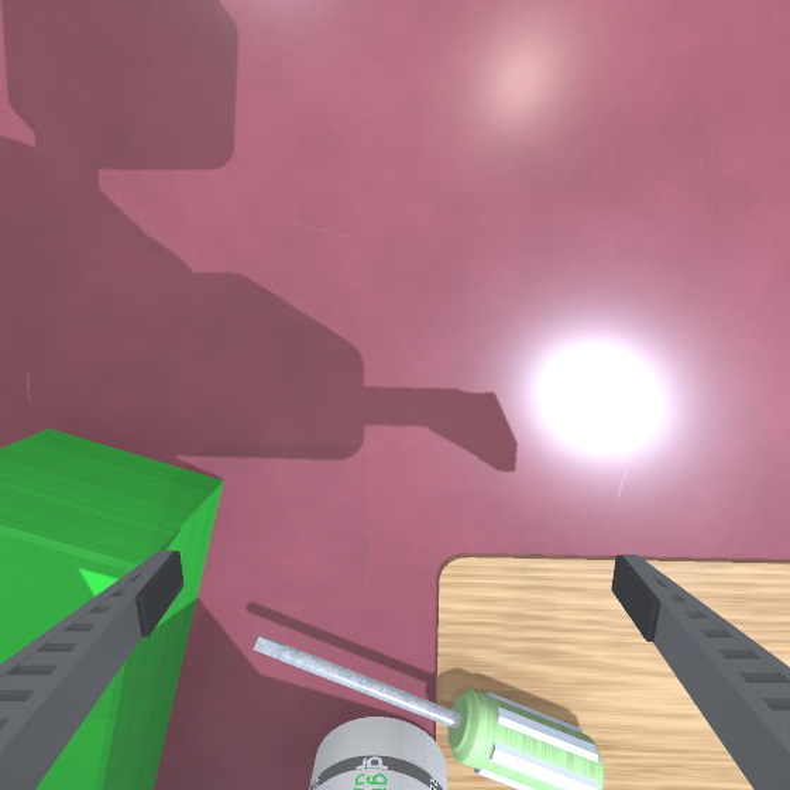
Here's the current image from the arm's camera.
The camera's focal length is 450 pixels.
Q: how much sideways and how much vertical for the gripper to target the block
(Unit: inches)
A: 3 inches to the left / 0 inches up
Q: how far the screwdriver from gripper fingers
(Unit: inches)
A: approximately 4 inches
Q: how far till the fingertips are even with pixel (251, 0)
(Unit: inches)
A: approximately 2 inches
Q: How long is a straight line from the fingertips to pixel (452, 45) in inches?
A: approximately 5 inches
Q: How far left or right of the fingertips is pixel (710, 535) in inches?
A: 4 inches to the right
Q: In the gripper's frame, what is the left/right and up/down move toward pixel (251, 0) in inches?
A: 2 inches to the left / 6 inches up
